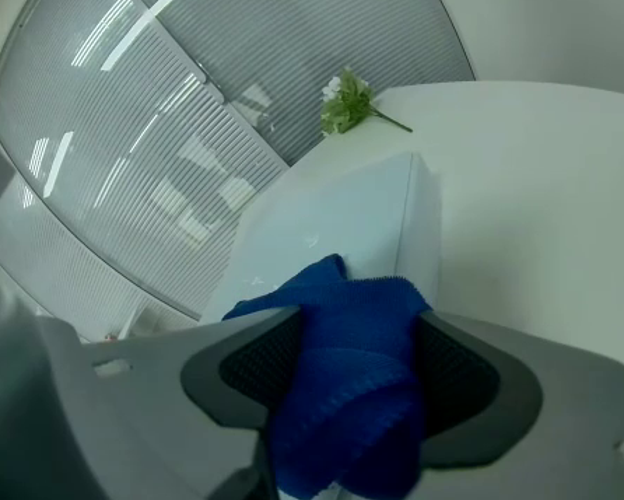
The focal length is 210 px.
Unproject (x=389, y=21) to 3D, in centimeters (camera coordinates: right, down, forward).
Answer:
(25.7, -89.6, 49.5)

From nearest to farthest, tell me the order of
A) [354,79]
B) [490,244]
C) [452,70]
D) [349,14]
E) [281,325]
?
[281,325] < [490,244] < [354,79] < [349,14] < [452,70]

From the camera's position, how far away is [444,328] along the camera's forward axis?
6.8 cm

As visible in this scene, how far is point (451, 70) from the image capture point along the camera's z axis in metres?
0.59

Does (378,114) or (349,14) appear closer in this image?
(378,114)

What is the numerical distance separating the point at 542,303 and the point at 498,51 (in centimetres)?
109.3

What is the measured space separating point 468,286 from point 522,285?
0.120ft

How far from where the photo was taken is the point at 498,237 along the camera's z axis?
0.12 m

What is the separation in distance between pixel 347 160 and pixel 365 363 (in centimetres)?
34.0

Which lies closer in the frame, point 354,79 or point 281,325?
point 281,325

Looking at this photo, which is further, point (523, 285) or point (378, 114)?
point (378, 114)

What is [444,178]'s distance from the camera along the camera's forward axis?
175 millimetres

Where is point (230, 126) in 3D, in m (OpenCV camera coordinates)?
(-0.341, -0.460, 0.737)

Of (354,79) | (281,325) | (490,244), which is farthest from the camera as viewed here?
(354,79)

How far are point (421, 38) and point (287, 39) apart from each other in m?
0.57

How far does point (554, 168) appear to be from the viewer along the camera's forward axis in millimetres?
90

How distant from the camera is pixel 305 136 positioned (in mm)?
787

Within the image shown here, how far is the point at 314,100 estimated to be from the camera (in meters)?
0.70

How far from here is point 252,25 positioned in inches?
20.42

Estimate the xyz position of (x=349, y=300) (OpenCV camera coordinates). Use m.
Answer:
(0.016, 0.022, 0.092)

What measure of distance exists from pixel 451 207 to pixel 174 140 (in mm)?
992

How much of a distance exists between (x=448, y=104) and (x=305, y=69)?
25.84 inches

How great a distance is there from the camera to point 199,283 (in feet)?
3.91
